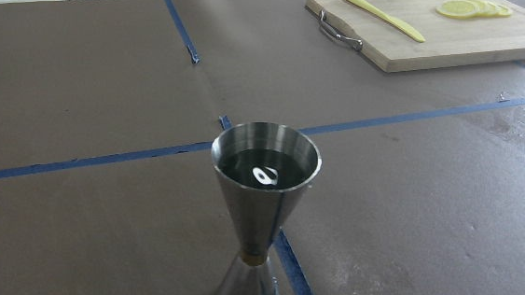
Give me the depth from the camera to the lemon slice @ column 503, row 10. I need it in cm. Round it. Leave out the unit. 65
